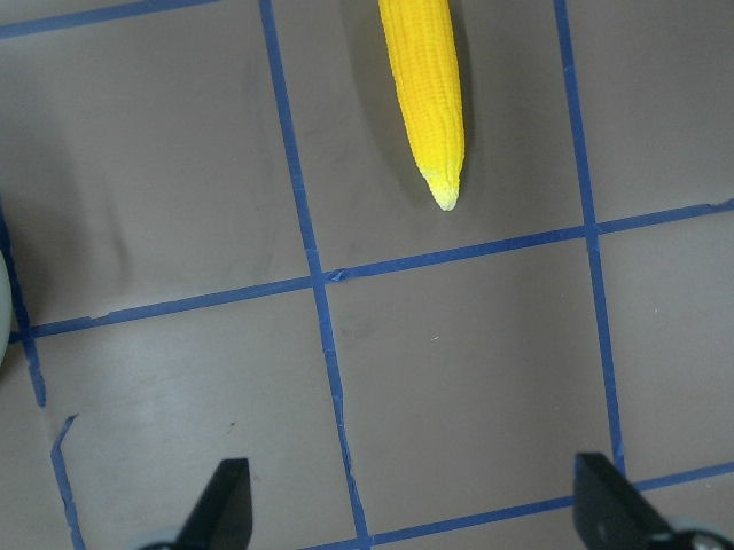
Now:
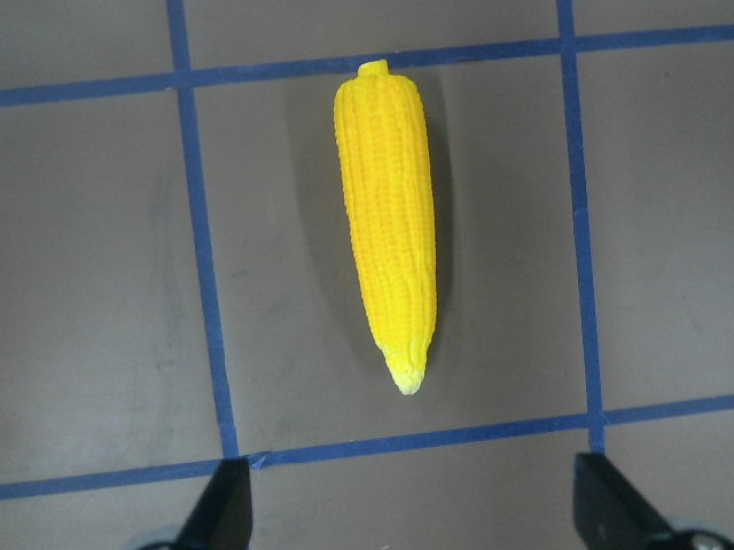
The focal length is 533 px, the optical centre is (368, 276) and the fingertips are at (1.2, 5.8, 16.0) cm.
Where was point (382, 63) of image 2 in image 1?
out of view
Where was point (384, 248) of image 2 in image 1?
[424, 92]
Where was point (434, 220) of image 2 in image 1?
[458, 73]
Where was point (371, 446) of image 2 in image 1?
[420, 260]
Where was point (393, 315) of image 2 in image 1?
[434, 143]
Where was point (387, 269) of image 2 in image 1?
[427, 108]
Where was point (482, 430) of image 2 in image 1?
[504, 243]
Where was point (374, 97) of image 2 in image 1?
out of view
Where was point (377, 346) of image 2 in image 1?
[422, 174]
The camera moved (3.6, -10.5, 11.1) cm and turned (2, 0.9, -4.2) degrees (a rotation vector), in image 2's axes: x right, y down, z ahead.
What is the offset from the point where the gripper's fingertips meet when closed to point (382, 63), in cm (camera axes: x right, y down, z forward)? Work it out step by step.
Same point in image 1: out of view, so can't triangulate
Depth ≈ 29.8 cm
Right of the camera = (x − centre x) × depth / focal length = (382 − 368) × 29.8 / 533 = 0.8 cm
Down from the camera = (y − centre y) × depth / focal length = (63 − 276) × 29.8 / 533 = -11.9 cm
Offset = (right, down, depth) − fingertips = (0.8, -11.9, 29.8) − (1.2, 5.8, 16.0) = (-0.4, -17.7, 13.8) cm
Would the fingertips close on that exact spot? no
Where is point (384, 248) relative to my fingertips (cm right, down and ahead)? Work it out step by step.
Same point in image 1: (424, 92)
Lens distortion: small
Without the rotation = (424, 92) rotated by (-2, -0.9, 4.2) degrees = (427, 117)
Parallax in y = 117 − 248 = -131 px
Pixels from centre = 117 − 276 = -159 px
Depth = (focal length × move down − pixels from centre × move ahead) / parallax = (533 × (-10.5) − (-159) × 11.1) / (-131) = (-5596.5 − (-1764.9)) / (-131) = -3831.6 / (-131) = 29.2 cm
Right of the camera = (x − centre x) × depth / focal length = (384 − 368) × 29.2 / 533 = 0.9 cm
Down from the camera = (y − centre y) × depth / focal length = (248 − 276) × 29.2 / 533 = -1.5 cm
Offset = (right, down, depth) − fingertips = (0.9, -1.5, 29.2) − (1.2, 5.8, 16.0) = (-0.3, -7.3, 13.2) cm
Would the fingertips close on that exact spot? no
